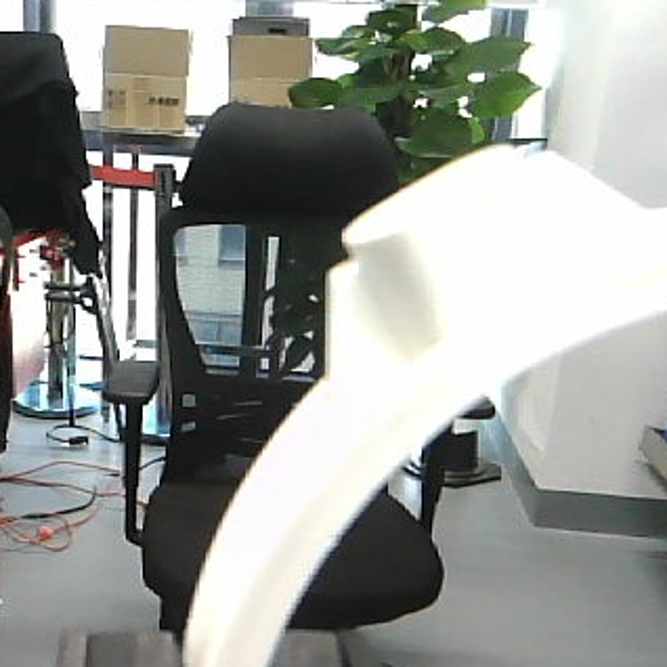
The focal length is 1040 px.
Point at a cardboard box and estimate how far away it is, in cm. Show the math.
Location: (269, 63)
Opposite edges: (231, 71), (311, 71)
Apparent size = 311 - 231 = 80 px
Physical size ~ 23.7 cm
Distance = focal length * physical size / apparent size = 1040 * 23.7 / 80 = 308.1 cm
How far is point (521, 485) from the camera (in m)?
3.002
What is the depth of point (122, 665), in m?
0.096
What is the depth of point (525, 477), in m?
2.979
